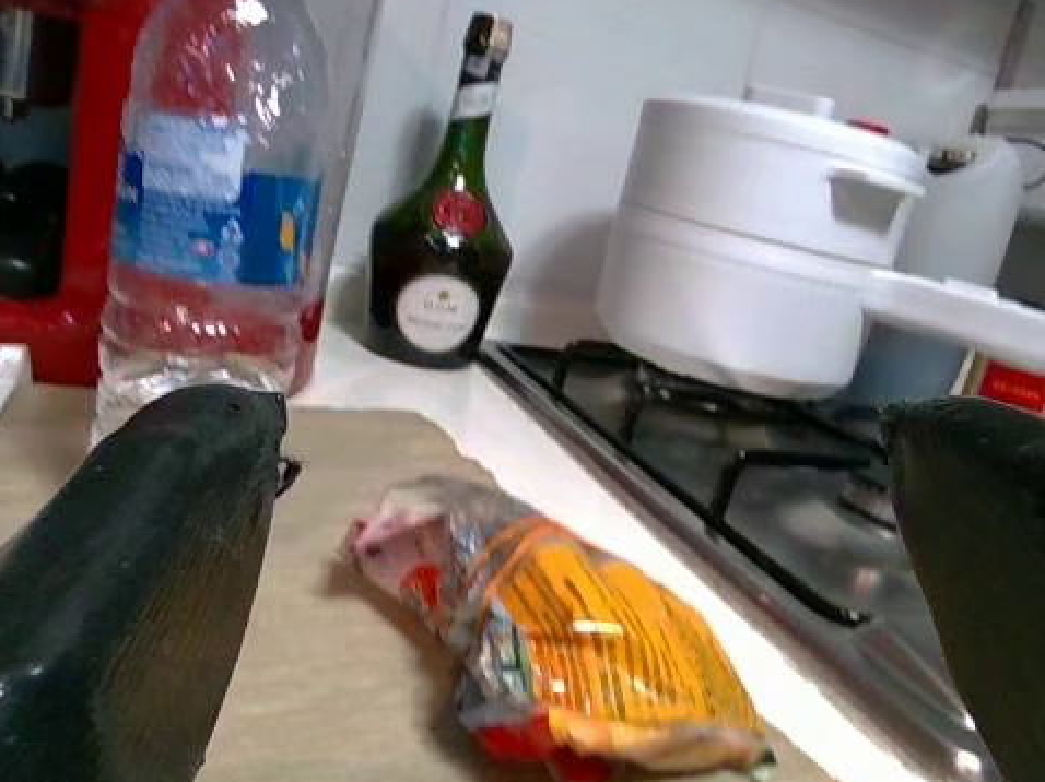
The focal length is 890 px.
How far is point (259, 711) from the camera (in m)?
0.248
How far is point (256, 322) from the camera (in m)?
0.279
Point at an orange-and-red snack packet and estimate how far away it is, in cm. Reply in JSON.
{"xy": [565, 638], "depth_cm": 23.1}
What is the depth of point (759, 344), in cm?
54.5
